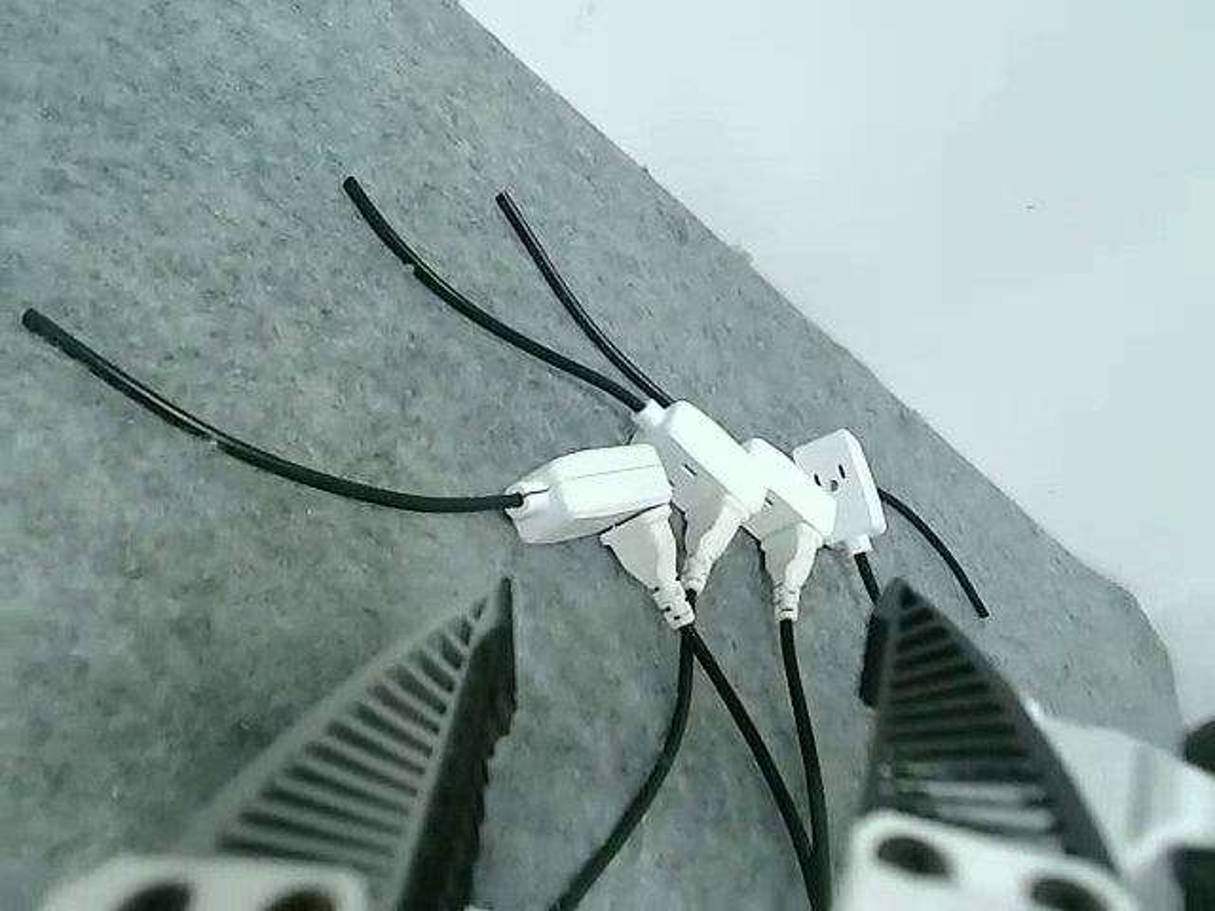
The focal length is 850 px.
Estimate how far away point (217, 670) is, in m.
0.182
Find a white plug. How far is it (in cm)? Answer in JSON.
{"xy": [832, 460], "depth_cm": 39.7}
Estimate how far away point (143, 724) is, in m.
0.168
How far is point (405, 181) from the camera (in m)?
0.309
